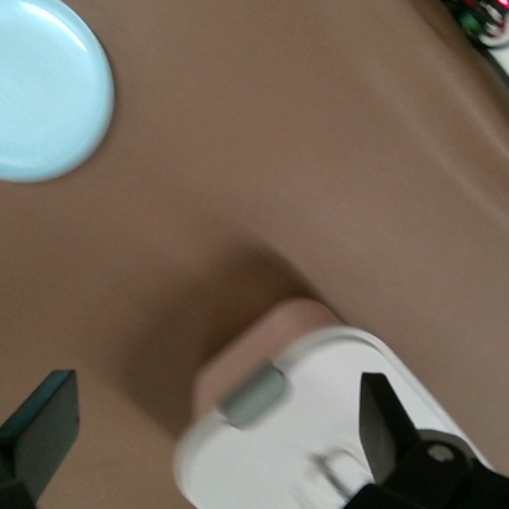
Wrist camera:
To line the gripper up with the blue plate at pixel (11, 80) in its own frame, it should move 225 mm to the left and 170 mm up.
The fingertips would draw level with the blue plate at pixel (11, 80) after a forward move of 323 mm.
